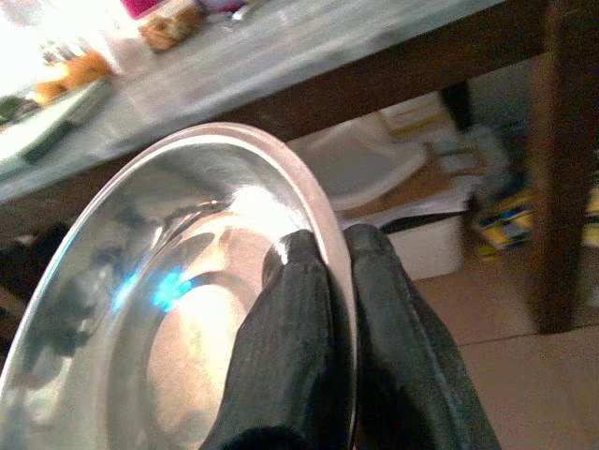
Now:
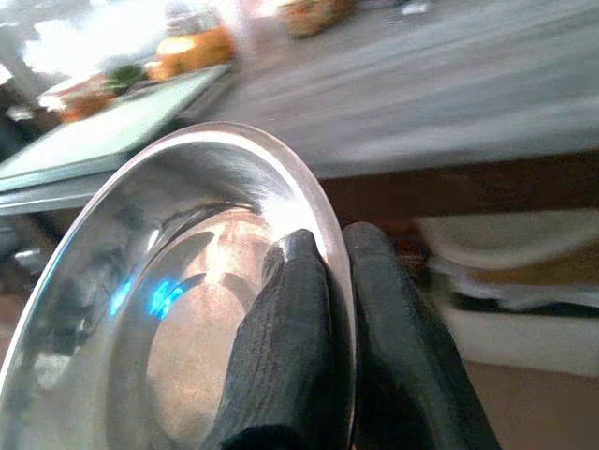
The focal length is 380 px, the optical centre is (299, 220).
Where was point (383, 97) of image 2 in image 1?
[211, 77]
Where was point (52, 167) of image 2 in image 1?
out of view
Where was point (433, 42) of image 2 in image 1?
[248, 37]
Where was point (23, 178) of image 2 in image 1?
out of view
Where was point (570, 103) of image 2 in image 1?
[301, 57]
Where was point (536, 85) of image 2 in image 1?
[290, 51]
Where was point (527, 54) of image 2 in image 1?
[292, 35]
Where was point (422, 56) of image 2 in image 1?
[239, 47]
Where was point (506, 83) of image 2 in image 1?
[277, 54]
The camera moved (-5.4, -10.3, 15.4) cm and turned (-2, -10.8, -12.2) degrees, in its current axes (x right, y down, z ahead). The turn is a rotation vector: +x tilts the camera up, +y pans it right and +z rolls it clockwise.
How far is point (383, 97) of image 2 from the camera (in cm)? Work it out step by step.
Match in image 1: (211, 77)
Lens distortion: small
Corrected for the turn = (211, 77) rotated by (2, 10.8, 12.2) degrees = (316, 57)
Parallax in x = 316 - 383 = -67 px
Pixels from centre = 316 - 299 = 17 px
Depth = (focal length * move right - pixels from centre * move ahead) / parallax = (380 * (-5.4) - 17 * 15.4) / (-67) = (-2052 - 261.8) / (-67) = -2313.8 / (-67) = 34.5 cm
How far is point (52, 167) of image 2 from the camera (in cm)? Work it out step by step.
Match in image 1: out of view, so can't triangulate
Depth ~ 51.1 cm
